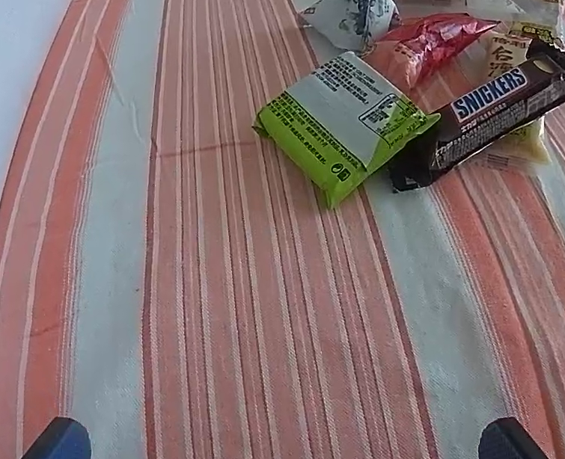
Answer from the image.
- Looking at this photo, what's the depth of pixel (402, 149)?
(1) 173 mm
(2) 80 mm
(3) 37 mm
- 1
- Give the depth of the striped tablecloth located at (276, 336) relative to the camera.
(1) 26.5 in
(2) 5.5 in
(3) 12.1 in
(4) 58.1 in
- 2
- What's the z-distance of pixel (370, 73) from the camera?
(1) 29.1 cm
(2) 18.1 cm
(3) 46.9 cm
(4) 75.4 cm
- 2
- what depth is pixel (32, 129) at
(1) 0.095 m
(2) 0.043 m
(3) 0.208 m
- 3
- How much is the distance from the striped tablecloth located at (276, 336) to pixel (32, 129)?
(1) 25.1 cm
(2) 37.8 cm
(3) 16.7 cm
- 3
